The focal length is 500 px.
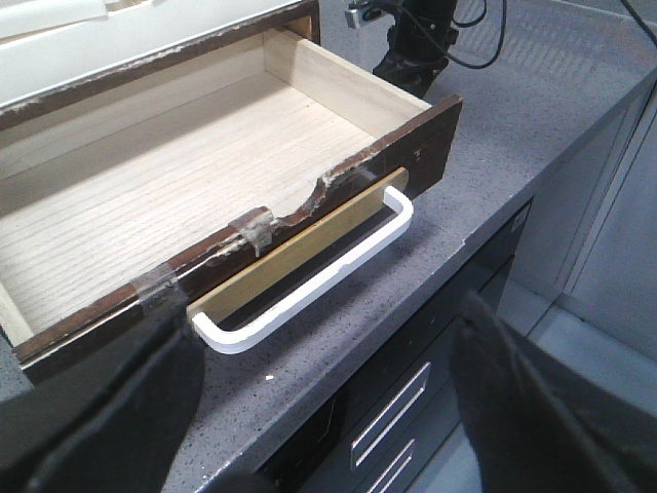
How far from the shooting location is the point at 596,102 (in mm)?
689

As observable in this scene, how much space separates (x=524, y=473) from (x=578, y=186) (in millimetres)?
988

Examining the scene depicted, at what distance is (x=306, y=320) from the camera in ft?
1.459

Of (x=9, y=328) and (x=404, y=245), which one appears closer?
(x=9, y=328)

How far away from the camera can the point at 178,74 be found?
456 millimetres

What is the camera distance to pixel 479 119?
0.673 metres

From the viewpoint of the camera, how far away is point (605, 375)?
1.252 meters

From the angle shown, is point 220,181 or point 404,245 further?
point 404,245

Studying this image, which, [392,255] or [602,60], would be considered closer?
[392,255]

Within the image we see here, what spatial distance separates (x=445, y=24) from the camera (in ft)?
1.876

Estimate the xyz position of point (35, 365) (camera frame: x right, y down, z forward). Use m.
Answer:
(-0.126, 0.061, 0.218)

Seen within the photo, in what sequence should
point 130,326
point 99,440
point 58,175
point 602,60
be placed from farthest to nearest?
point 602,60, point 58,175, point 130,326, point 99,440

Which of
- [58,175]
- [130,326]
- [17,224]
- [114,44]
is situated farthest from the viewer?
[58,175]

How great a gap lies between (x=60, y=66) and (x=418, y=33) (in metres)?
0.392

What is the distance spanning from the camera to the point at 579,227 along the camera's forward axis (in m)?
1.125

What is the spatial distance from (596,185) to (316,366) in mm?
864

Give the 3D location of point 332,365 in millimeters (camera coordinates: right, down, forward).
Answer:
(2, 115, 412)

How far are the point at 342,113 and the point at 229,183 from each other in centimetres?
12.9

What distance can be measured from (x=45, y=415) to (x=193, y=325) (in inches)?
8.32

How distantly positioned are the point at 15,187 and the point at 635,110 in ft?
3.270

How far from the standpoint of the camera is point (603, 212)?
111.0cm

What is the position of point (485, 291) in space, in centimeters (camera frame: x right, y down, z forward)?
(21.8, 9.4, 70.7)

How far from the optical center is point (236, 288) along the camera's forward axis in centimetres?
28.3
